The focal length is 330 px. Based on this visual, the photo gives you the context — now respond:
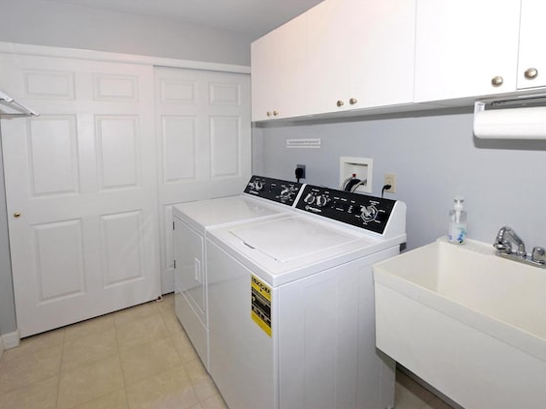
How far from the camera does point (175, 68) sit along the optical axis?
2583mm

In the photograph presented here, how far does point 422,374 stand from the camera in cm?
117

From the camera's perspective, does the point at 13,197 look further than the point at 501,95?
Yes

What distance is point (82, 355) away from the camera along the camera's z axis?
209cm

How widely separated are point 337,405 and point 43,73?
2542 mm

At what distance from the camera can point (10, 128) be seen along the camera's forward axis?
2071mm

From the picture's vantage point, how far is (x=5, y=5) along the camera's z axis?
1979 millimetres

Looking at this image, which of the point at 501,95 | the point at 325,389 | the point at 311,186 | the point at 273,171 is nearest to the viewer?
the point at 501,95

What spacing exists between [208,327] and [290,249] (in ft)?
2.46

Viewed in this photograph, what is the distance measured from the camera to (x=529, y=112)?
1.07 meters

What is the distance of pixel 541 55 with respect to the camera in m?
0.93

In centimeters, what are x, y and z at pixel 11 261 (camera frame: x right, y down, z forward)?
(-171, 37, 217)

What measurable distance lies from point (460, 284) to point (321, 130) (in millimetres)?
1274

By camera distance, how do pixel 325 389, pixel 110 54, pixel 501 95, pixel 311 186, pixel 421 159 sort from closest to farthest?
pixel 501 95, pixel 325 389, pixel 421 159, pixel 311 186, pixel 110 54

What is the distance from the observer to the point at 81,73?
2.24 m

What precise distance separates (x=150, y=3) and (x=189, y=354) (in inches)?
89.8

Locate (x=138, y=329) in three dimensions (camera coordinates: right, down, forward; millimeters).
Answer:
(-957, 892, 2368)

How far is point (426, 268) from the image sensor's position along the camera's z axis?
1439mm

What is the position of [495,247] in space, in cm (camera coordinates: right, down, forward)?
(90, 17, 134)

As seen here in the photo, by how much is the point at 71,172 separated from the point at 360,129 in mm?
1960

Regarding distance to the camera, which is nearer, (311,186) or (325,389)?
(325,389)

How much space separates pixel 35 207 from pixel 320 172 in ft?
6.34
